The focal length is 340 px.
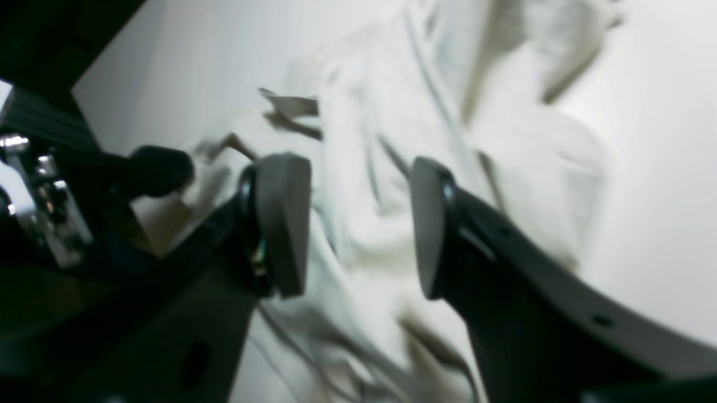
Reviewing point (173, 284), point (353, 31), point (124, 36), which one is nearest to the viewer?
point (173, 284)

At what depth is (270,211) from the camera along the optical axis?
87 millimetres

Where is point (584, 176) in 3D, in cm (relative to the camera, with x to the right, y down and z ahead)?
(13.6, -1.5, 20.3)

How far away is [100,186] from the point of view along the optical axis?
0.711ft

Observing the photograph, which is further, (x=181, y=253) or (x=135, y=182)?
(x=135, y=182)

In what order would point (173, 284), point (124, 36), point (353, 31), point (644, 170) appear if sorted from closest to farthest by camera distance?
1. point (173, 284)
2. point (644, 170)
3. point (353, 31)
4. point (124, 36)

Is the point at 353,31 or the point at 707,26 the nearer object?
the point at 707,26

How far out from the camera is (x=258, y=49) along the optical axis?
0.341 metres

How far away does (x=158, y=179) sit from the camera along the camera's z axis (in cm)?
24.4

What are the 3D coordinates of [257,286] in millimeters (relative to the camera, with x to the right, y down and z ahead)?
(-28, 23, 92)

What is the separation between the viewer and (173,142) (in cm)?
35.1

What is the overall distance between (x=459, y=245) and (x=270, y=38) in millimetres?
329

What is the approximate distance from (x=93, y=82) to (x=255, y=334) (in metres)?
0.395

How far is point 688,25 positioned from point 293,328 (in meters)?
0.336

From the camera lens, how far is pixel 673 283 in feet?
0.620

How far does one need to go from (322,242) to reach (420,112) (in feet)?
0.344

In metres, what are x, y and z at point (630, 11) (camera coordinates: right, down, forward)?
(0.188, -0.132, 0.232)

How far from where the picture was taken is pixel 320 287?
0.226 meters

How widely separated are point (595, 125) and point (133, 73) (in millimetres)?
471

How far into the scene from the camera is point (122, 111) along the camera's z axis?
0.392 metres

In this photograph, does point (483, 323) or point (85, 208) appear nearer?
point (483, 323)

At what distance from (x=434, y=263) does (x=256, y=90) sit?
0.964 ft

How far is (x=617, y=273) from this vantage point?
0.653 ft
